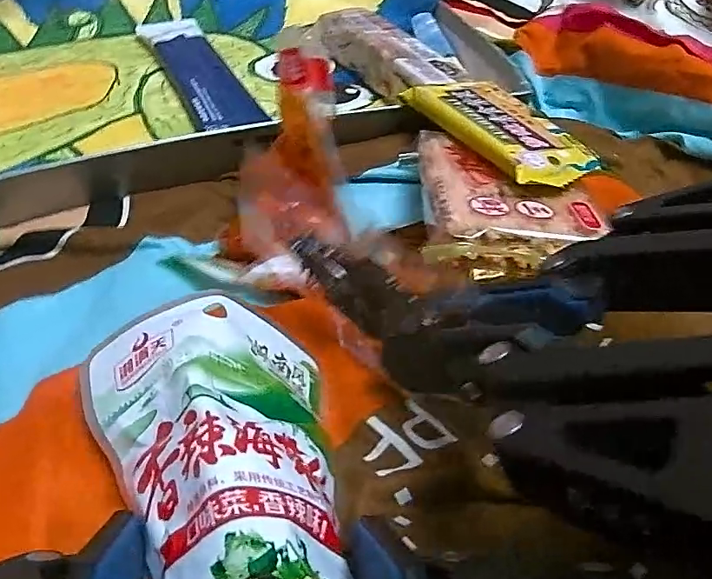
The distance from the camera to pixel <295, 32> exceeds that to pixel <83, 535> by 11.9 inches.
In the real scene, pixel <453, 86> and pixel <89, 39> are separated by 11.0 inches, point to point.
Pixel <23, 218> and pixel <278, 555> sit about 9.8 inches from each other.
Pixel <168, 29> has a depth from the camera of 17.0 inches.
